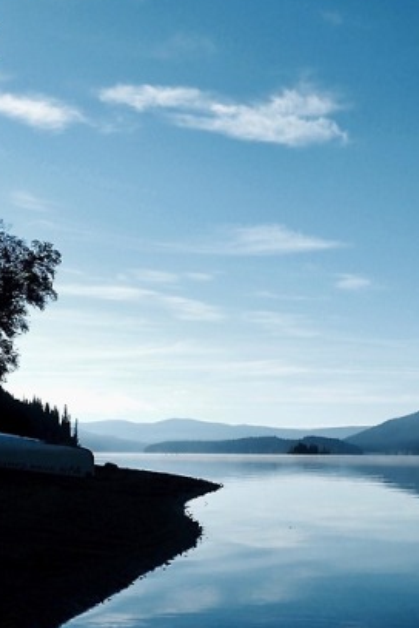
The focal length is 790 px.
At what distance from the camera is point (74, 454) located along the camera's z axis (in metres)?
43.1

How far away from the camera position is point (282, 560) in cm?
2500

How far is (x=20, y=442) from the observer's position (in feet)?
125

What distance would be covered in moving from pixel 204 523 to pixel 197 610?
20058 millimetres

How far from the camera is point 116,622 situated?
50.9 ft

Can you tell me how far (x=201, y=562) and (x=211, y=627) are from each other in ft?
29.8

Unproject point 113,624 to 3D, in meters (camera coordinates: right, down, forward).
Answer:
(-1.90, 6.11, 15.36)

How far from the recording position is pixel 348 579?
21.6m

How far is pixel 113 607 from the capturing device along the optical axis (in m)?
17.0

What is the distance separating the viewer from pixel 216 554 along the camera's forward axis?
26227 mm

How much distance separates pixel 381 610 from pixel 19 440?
81.6 feet

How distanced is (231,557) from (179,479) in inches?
1709

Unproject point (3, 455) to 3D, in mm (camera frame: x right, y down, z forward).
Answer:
(-9341, 6452, 35612)

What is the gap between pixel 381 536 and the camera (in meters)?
32.8

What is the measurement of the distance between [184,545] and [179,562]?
11.9ft

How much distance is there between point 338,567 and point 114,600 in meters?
8.78

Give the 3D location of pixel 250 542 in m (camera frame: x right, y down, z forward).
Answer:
(1.57, 8.78, 30.00)

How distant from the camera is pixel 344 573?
22.7m
